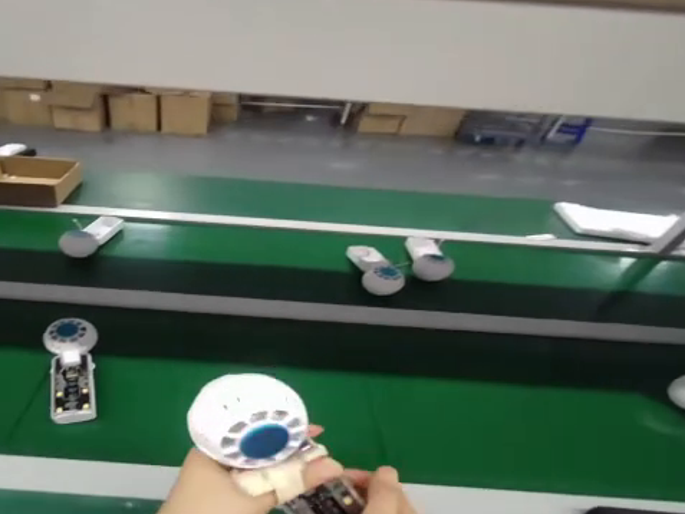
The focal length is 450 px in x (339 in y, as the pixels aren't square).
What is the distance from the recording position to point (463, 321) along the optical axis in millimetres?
658

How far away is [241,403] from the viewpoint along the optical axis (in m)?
0.214

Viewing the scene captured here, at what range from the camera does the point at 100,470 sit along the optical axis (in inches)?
16.50

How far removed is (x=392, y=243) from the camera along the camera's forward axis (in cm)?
95.9

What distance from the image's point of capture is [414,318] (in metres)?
0.639

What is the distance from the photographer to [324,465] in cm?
23.4

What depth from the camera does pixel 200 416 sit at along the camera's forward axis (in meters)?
0.216

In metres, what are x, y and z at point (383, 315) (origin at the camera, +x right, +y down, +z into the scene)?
(0.051, 0.103, 0.624)

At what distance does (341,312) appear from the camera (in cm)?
61.7

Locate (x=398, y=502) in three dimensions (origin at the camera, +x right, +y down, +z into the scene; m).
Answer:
(0.036, 0.208, 0.284)

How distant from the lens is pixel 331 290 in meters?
0.872

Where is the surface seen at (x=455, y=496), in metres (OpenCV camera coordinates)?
(0.114, 0.326, 0.472)
